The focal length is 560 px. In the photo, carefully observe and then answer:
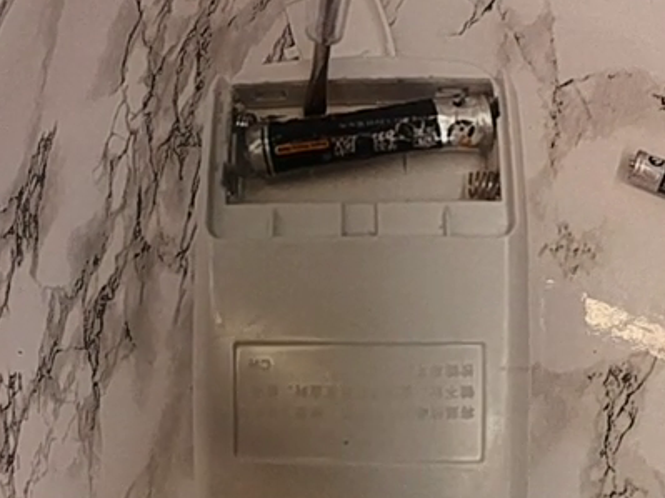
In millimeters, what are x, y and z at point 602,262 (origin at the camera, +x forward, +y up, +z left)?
(153, -3, -79)

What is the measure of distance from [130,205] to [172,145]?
31mm

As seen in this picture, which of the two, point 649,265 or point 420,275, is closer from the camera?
point 420,275

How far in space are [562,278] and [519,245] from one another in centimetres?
8.5

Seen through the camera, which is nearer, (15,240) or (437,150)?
(437,150)

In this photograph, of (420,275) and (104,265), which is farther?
(104,265)

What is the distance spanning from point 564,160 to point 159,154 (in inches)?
6.05

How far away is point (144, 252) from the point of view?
0.217 metres

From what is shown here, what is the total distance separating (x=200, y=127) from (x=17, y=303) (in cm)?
13.1

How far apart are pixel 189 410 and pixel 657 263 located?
0.169m

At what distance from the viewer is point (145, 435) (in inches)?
8.18

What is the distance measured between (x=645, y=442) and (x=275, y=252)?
12.7 centimetres

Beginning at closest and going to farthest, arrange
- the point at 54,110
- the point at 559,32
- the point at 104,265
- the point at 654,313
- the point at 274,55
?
the point at 654,313, the point at 559,32, the point at 274,55, the point at 104,265, the point at 54,110

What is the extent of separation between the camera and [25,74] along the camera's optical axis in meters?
0.269

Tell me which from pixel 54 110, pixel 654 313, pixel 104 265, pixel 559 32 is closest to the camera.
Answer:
pixel 654 313

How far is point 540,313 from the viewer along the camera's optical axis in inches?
6.22

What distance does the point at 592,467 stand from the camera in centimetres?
14.6

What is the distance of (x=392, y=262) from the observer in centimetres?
8.3

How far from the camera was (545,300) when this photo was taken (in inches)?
6.22

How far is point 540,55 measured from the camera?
167 millimetres

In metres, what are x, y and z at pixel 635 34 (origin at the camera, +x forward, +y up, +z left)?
(0.156, 0.071, -0.097)

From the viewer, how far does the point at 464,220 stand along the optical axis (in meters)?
0.083

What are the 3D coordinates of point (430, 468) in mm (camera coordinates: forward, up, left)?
(76, -32, -14)
